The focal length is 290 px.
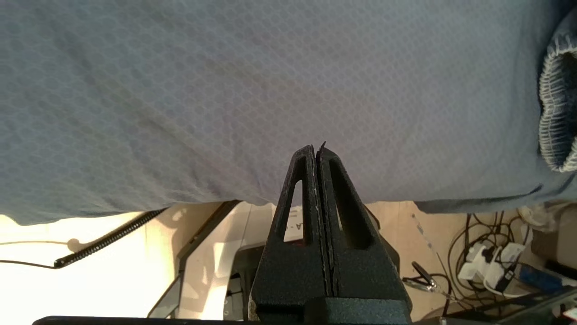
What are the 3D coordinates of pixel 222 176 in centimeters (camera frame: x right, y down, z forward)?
(-6.1, 0.8, 26.5)

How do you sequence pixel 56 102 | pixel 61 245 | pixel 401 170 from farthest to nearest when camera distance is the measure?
pixel 61 245, pixel 401 170, pixel 56 102

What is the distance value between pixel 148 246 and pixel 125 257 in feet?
0.19

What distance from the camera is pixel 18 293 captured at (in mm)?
706

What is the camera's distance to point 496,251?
129.8cm

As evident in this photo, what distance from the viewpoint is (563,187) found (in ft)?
1.39

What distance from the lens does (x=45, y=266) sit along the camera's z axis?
0.71 m

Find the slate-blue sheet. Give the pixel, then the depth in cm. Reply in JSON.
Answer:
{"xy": [253, 90], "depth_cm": 23.2}

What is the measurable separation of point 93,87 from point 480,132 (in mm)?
380

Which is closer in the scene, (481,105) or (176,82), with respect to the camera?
(176,82)

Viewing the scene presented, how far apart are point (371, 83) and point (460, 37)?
12.6cm

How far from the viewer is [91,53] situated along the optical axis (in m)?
0.18

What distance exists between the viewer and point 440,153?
1.085 ft

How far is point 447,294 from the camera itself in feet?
4.28

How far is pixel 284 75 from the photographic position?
23.8cm

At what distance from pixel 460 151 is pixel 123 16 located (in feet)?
1.14

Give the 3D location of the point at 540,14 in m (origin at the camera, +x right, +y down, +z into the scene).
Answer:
(0.280, -0.170, 0.324)

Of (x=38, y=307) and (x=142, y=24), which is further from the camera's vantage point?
(x=38, y=307)
